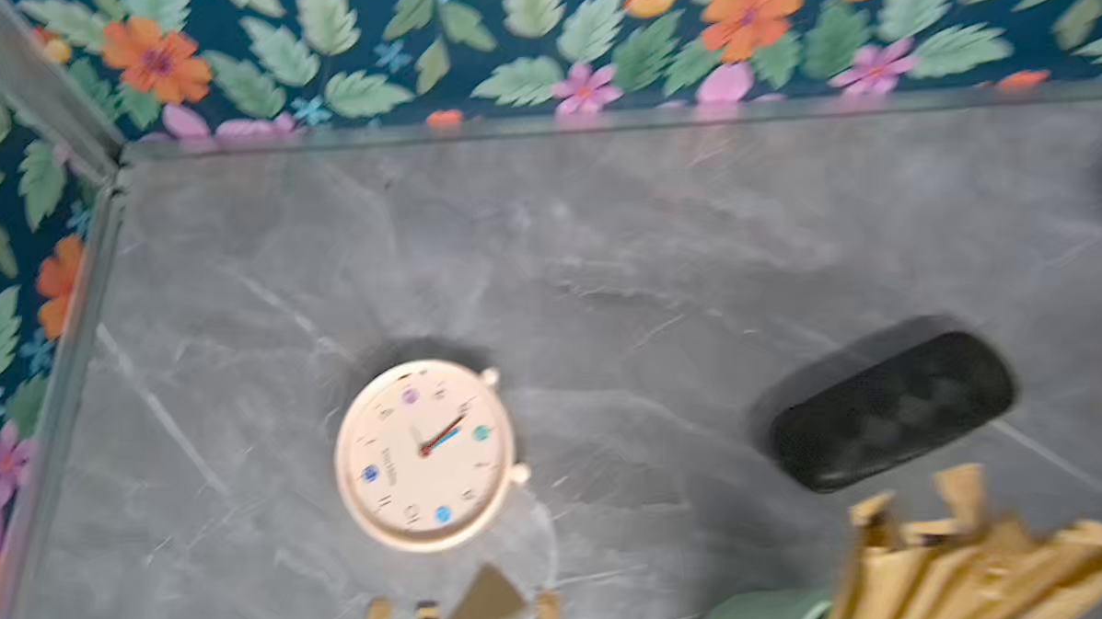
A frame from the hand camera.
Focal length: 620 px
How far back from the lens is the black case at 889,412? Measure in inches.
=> 15.9
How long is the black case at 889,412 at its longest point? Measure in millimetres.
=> 165
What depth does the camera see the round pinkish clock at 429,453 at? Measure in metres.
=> 0.433
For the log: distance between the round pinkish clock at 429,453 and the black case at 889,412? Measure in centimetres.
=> 30.7
